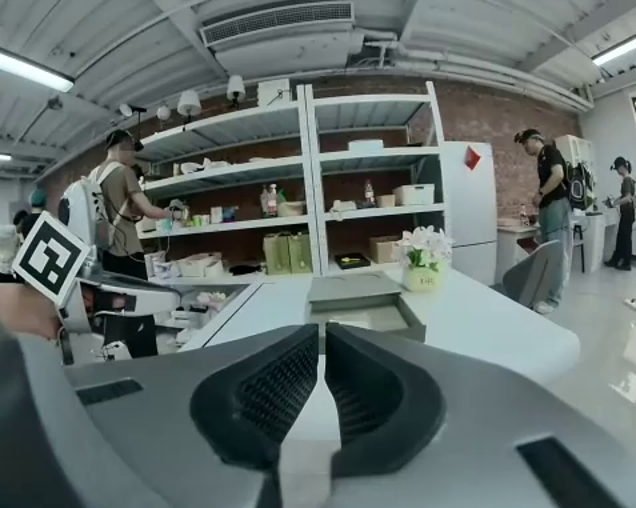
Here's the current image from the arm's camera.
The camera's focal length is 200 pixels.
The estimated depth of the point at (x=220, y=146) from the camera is 1.8 meters.
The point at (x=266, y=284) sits 0.8 meters from the camera.
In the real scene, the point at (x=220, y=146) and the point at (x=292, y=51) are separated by 1.2 meters, point to point.
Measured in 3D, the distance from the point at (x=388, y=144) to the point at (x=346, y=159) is 0.8 meters.
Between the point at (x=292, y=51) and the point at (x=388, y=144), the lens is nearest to the point at (x=292, y=51).
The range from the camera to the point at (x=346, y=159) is 1.3 meters.
